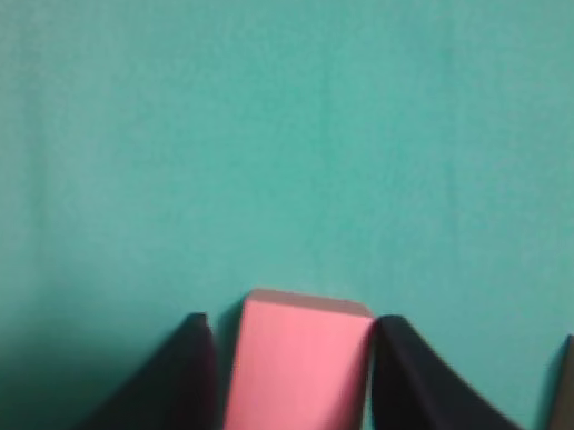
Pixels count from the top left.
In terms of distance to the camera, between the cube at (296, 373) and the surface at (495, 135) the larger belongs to the surface at (495, 135).
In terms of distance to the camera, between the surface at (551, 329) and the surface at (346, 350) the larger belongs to the surface at (551, 329).
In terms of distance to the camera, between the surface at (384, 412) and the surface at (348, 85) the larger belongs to the surface at (348, 85).
